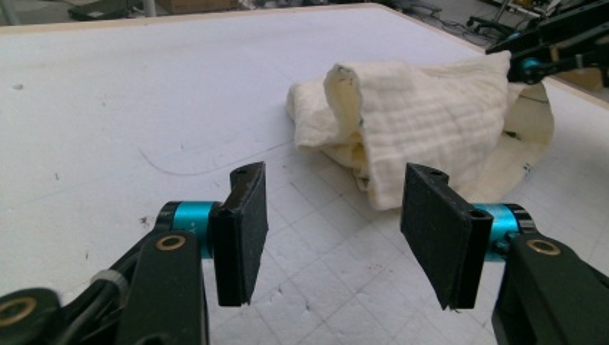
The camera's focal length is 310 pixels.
Operator: Say which is nearer to the lens: pixel (520, 331) or pixel (95, 91).
1: pixel (520, 331) 2: pixel (95, 91)
Robot: 1
Operator: Distance from camera: which is greater, pixel (349, 75) or pixel (45, 283)?
1: pixel (349, 75) 2: pixel (45, 283)
Robot: 1
Operator: the camera and pixel (400, 42) more than 0.3 m apart?
1: No 2: Yes
Robot: 2
Operator: Estimate depth: pixel (173, 75).
1: 0.10 m 2: 0.26 m 3: 0.16 m
Robot: 2
